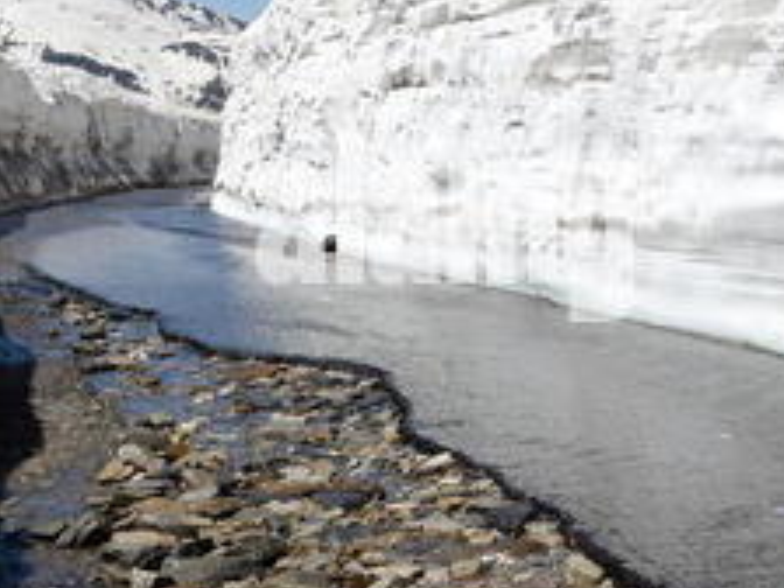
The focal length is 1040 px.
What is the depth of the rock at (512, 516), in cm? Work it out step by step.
Edges: (486, 515), (534, 515)
Real span ≈ 28.1 cm
Span in the image = 534 - 486 = 48 px
Distance = focal length * real span / span in the image = 1040 * 28.1 / 48 = 608.8 cm
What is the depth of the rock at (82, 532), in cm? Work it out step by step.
Edges: (54, 545), (109, 522)
Real span ≈ 34.2 cm
Span in the image = sqrt((109 - 54)^2 + (545 - 522)^2) = 60 px
Distance = focal length * real span / span in the image = 1040 * 34.2 / 60 = 592.8 cm
